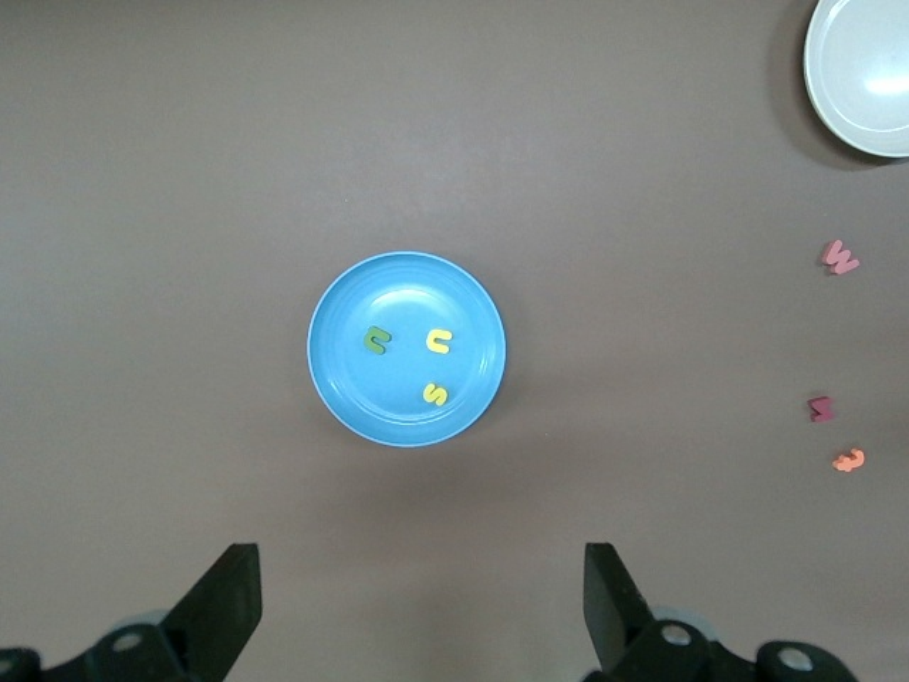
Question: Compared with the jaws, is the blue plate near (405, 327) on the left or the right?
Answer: Hmm, left.

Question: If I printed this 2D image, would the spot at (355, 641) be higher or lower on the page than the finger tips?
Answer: In the 2D image, the spot at (355, 641) appears lower than the finger tips.

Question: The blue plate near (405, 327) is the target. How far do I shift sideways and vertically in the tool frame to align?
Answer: The gripper should go 4.5 cm left and 4.7 cm up.

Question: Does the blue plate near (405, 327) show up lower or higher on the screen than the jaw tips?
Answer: The blue plate near (405, 327) is higher in the photo.

